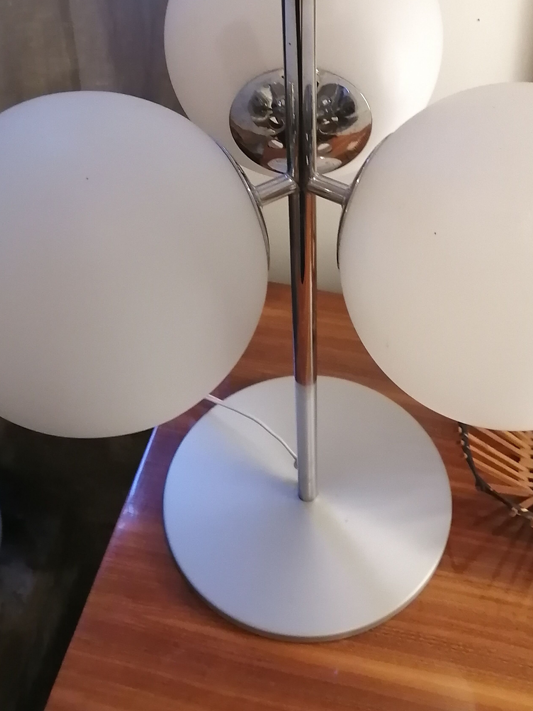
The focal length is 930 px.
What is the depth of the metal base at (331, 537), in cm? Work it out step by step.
Edges: (163, 508), (450, 508)
Actual size ≈ 25.6 cm
Size in the image = 450 - 163 = 287 px
Depth = focal length × actual size / size in the image = 930 × 25.6 / 287 = 83.0 cm
